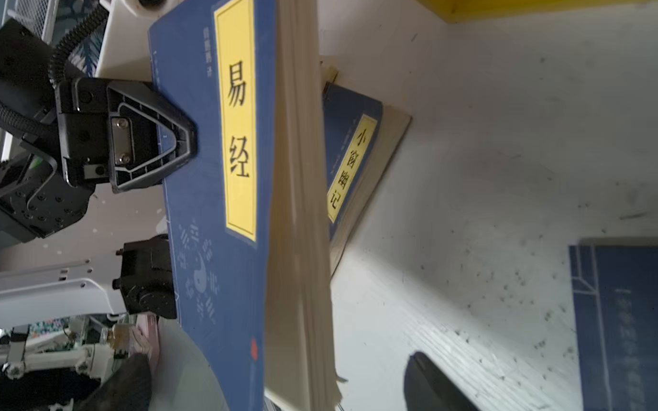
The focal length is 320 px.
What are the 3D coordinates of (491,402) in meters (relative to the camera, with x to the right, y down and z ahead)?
(0.086, 0.100, 0.199)

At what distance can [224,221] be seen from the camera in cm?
15.0

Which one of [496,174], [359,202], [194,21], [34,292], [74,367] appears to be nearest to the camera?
[194,21]

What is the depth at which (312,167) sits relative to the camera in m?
0.126

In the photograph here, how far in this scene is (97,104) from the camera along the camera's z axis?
0.577ft

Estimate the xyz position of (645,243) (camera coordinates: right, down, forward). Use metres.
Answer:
(0.134, 0.014, 0.164)

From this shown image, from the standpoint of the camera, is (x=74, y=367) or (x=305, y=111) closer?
(x=305, y=111)

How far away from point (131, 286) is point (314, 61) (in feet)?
1.199

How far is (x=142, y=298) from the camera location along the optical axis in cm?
36.8

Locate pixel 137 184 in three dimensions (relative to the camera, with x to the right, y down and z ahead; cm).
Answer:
(-12.4, -1.3, 19.0)

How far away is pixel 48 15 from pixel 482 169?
64.3cm

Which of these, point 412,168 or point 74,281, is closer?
point 412,168

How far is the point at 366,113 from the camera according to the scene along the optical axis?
0.286 metres

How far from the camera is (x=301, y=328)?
0.134 metres

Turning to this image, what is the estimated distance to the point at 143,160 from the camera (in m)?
0.188

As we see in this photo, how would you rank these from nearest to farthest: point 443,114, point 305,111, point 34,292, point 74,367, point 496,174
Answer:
point 305,111
point 496,174
point 443,114
point 34,292
point 74,367

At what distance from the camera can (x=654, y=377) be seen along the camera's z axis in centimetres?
15.0

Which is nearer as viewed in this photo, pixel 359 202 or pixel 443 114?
pixel 443 114

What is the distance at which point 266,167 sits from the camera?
4.69 inches

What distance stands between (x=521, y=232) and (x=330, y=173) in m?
0.163

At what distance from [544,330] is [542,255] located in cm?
3.5

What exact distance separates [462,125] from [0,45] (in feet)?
1.078

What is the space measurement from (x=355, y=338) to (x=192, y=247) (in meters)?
0.160
